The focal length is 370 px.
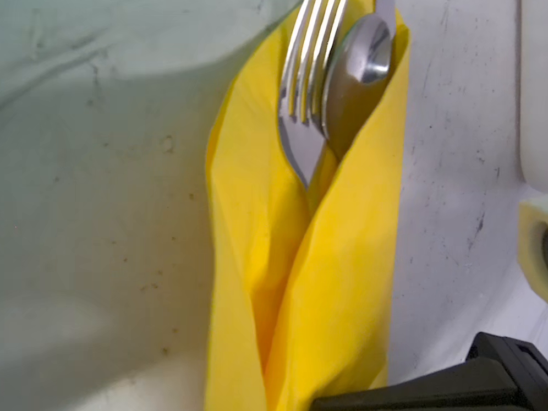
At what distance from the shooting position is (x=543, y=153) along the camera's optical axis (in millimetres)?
267

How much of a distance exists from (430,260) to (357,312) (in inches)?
3.40

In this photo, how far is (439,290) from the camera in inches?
8.91

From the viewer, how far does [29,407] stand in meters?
0.091

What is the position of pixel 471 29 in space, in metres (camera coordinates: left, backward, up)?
(-0.113, -0.218, 0.093)

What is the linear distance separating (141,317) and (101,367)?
0.016 m

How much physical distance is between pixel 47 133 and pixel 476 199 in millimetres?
247

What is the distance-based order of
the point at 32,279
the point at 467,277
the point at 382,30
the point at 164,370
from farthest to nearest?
the point at 467,277 → the point at 382,30 → the point at 164,370 → the point at 32,279

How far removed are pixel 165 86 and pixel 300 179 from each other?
55mm

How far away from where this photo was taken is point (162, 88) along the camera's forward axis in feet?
0.346

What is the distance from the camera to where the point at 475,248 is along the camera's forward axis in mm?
255

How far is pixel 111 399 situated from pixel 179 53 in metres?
0.094

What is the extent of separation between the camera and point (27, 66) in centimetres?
8.6

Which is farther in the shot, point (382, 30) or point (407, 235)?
point (407, 235)

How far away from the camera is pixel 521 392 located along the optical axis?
137mm

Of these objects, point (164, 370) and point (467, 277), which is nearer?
point (164, 370)

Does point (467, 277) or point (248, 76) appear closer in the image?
point (248, 76)

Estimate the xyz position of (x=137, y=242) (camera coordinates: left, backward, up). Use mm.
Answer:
(38, -105, -10)

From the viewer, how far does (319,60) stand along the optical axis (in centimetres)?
13.1

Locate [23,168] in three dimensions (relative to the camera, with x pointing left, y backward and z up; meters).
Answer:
(0.058, -0.087, 0.008)

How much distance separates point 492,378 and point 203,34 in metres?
0.159

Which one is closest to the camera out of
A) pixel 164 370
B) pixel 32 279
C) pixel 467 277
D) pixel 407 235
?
pixel 32 279

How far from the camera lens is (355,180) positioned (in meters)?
0.144
